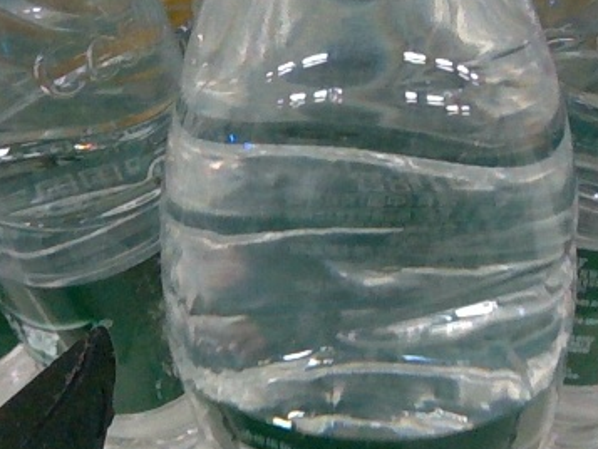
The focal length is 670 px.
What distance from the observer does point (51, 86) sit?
132 millimetres

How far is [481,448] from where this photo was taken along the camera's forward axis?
0.279 ft

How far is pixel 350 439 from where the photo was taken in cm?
8.2

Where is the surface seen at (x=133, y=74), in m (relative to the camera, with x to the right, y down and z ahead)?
(-0.034, -0.031, 0.138)

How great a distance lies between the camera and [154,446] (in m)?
0.21

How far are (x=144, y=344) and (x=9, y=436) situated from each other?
0.10 metres

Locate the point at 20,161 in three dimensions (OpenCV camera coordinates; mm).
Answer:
(-57, -13, 138)

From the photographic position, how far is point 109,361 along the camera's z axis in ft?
0.33

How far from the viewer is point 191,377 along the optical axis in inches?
3.70

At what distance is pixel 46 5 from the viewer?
12.7 cm

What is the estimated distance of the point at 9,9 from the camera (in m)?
0.13
